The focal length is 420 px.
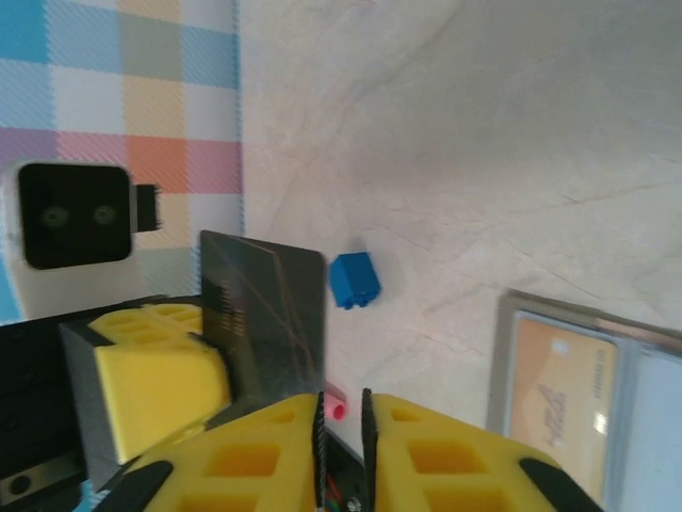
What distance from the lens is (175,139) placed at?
2.192 ft

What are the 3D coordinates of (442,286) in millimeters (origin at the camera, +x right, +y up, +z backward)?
(78, -21, -306)

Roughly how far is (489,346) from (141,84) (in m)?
0.63

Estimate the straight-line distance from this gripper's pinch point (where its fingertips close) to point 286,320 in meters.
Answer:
0.03

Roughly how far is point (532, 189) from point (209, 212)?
0.57 m

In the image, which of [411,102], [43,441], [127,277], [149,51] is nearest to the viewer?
[43,441]

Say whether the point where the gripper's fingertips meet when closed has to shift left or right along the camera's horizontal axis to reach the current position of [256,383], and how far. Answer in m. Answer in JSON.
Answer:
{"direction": "left", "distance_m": 0.023}

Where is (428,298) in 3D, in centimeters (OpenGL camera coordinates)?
(7.1, -3.1, -31.9)

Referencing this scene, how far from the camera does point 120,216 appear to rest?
17.7 centimetres

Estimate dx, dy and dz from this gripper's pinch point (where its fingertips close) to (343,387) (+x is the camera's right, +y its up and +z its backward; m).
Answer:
(0.007, -0.102, -0.347)

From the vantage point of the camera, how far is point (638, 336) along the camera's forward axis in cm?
19.4

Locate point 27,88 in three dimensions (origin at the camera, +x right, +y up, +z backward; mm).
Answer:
(-421, 231, -565)

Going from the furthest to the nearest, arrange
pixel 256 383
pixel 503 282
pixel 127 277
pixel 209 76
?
pixel 209 76 → pixel 503 282 → pixel 127 277 → pixel 256 383

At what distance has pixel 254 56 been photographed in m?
0.59

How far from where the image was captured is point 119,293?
0.591ft

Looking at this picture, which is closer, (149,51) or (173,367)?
(173,367)

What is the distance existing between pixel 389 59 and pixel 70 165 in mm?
260

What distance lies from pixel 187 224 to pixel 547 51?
0.59 meters

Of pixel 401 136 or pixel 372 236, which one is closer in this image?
pixel 401 136

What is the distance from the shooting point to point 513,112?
0.24m

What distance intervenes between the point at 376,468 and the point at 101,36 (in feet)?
2.39

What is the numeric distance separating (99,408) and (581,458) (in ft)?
0.74

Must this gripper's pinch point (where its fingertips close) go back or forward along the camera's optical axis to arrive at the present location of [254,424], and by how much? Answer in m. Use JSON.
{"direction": "back", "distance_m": 0.018}

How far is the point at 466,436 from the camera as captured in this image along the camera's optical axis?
69 mm

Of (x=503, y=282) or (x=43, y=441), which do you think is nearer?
(x=43, y=441)

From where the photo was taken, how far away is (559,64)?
0.22 meters

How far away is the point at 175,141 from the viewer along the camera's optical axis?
669 mm
